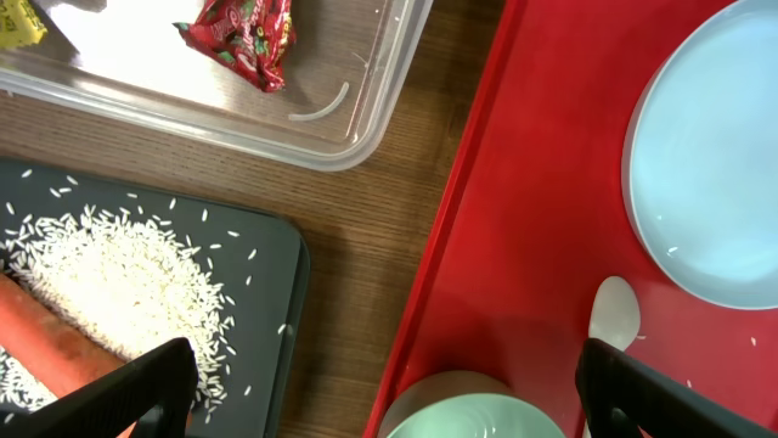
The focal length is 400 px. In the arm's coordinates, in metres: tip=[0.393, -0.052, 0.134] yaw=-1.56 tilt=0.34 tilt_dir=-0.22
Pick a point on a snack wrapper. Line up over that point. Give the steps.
Snack wrapper: at (22, 29)
Where the gripper would land: (368, 245)
Error right in the image ≈ -0.170 m
Error up in the image ≈ 0.114 m
Image right, in the arm's axes = (cos(yaw), sin(yaw)) = (cos(-1.56), sin(-1.56)) = (0.011, -1.000)
Image up, in the arm's axes = (-sin(yaw), cos(yaw)) = (1.000, 0.011)
Move = error right · image right + error up · image up = -0.170 · (0.011, -1.000) + 0.114 · (1.000, 0.011) = (0.112, 0.171) m
New position = tip + move = (0.393, -0.052) + (0.112, 0.171) = (0.505, 0.119) m
Length of the move = √(0.112² + 0.171²) = 0.204 m
Lined up before moving (within 0.02 m)? 0.204 ≥ 0.02, so no
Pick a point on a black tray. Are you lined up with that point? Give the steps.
Black tray: at (269, 308)
Where the gripper would land: (368, 245)
Error right in the image ≈ -0.059 m
Error up in the image ≈ -0.036 m
Image right, in the arm's axes = (cos(yaw), sin(yaw)) = (cos(-1.56), sin(-1.56)) = (0.011, -1.000)
Image up, in the arm's axes = (-sin(yaw), cos(yaw)) = (1.000, 0.011)
Move = error right · image right + error up · image up = -0.059 · (0.011, -1.000) + (-0.036) · (1.000, 0.011) = (-0.037, 0.059) m
New position = tip + move = (0.393, -0.052) + (-0.037, 0.059) = (0.356, 0.007) m
Length of the move = √((-0.037)² + 0.059²) = 0.070 m
Lined up (within 0.02 m)? 0.070 ≥ 0.02, so no
